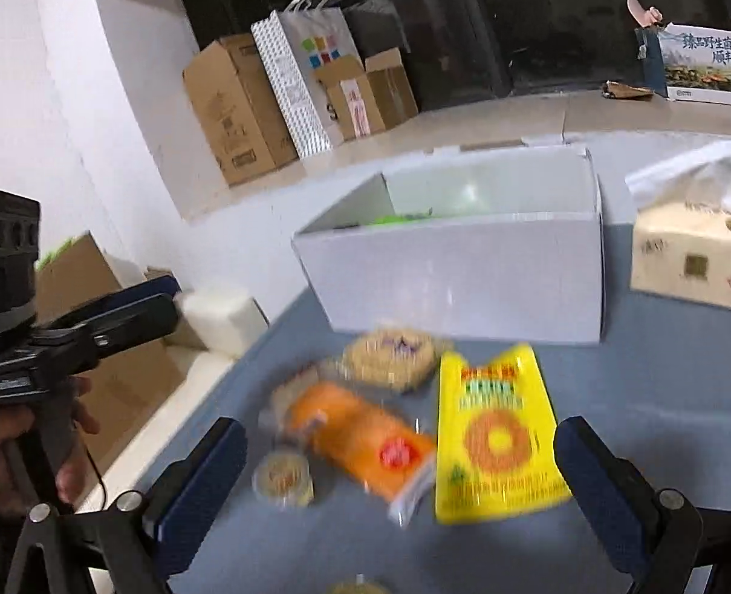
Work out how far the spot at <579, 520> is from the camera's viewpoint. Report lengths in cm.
~16.3 cm
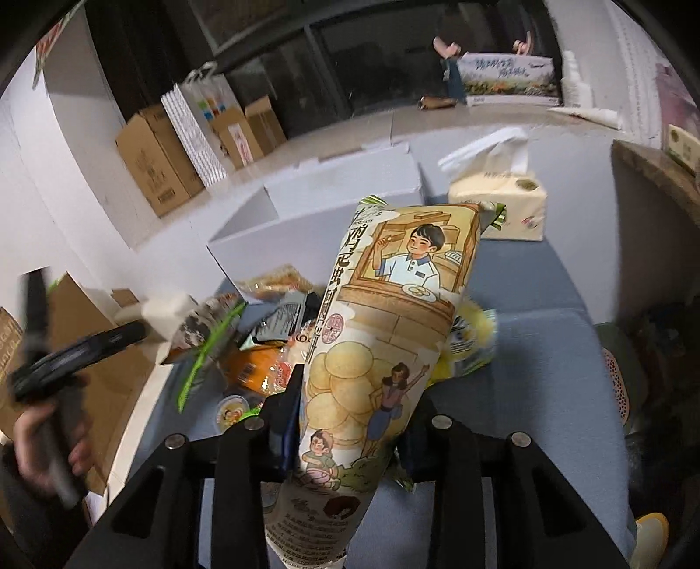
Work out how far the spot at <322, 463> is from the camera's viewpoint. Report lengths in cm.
~7.0 cm
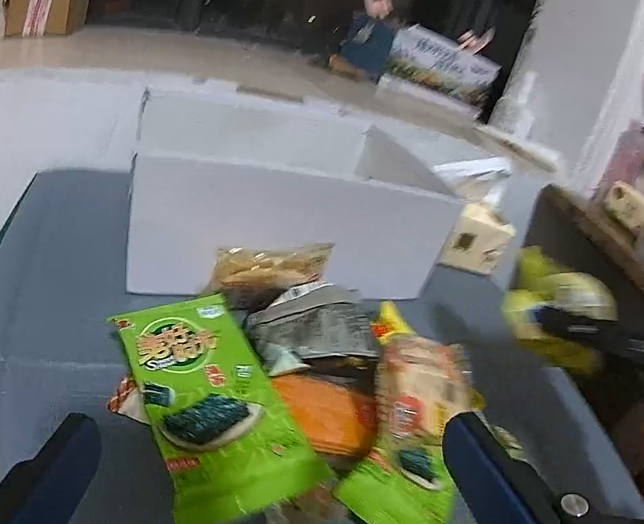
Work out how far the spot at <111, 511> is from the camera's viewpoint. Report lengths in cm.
~16.9 cm
